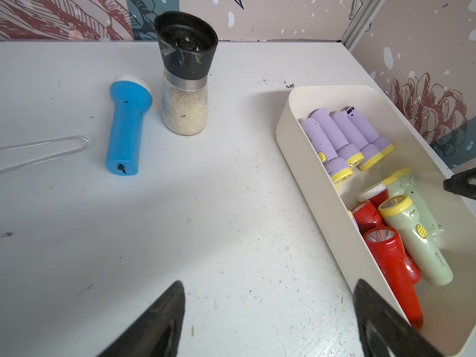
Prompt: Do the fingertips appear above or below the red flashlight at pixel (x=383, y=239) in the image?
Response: Below

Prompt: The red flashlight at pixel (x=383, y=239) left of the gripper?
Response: No

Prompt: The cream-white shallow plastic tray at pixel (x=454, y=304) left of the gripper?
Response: No

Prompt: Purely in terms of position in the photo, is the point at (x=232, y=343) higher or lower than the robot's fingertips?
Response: Lower

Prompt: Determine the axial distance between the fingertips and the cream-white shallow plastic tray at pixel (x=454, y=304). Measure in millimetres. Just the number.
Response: 106

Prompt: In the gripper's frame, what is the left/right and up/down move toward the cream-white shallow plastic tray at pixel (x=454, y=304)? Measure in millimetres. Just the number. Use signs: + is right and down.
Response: (255, 183)

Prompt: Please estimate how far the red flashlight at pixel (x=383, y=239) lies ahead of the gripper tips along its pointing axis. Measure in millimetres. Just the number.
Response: 135

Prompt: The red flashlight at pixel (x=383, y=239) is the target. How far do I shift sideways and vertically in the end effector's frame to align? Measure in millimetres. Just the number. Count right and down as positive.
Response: (151, 102)

